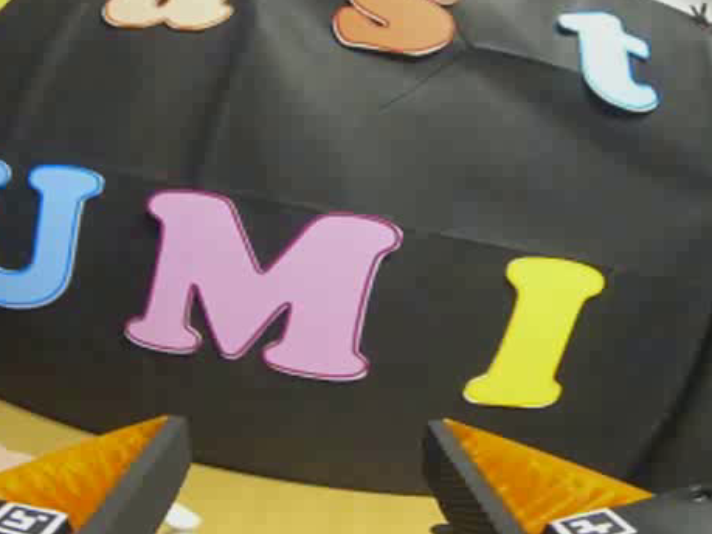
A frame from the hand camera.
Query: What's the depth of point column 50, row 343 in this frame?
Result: Somewhere near 0.665 meters.
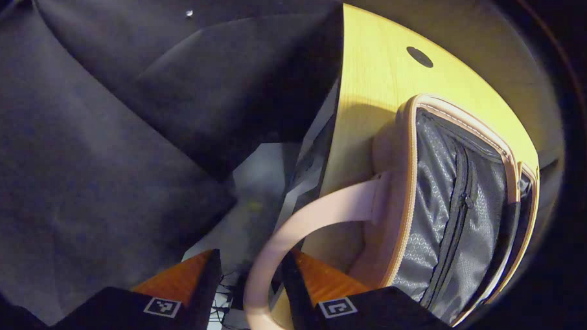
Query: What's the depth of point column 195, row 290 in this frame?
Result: Somewhere near 0.074 meters.
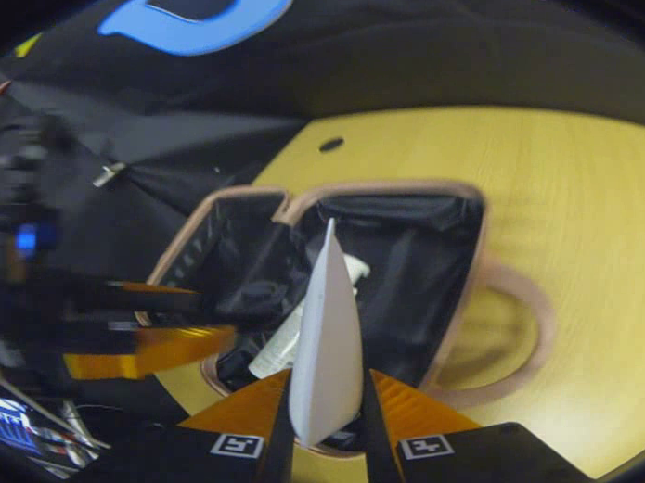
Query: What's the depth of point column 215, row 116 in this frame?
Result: Somewhere near 0.475 meters.
